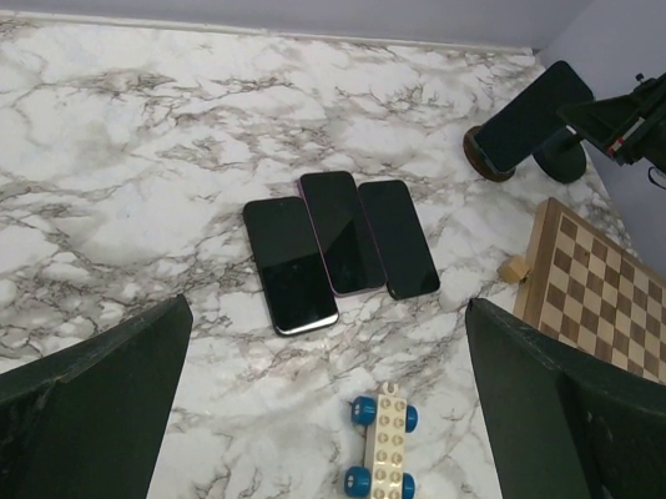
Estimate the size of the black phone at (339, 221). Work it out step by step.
Real size ≈ 14.2 cm
Endpoints: (324, 173), (361, 290)
Size in the image = √((361 - 324)² + (290 - 173)²) = 123 px
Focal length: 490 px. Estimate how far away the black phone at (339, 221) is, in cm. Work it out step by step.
Depth = focal length × real size / size in the image = 490 × 14.2 / 123 = 56.6 cm
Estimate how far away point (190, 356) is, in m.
0.438
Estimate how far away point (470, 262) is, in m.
0.625
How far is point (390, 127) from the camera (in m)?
0.656
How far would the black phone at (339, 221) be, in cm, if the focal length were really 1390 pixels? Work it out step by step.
Depth = focal length × real size / size in the image = 1390 × 14.2 / 123 = 160.5 cm
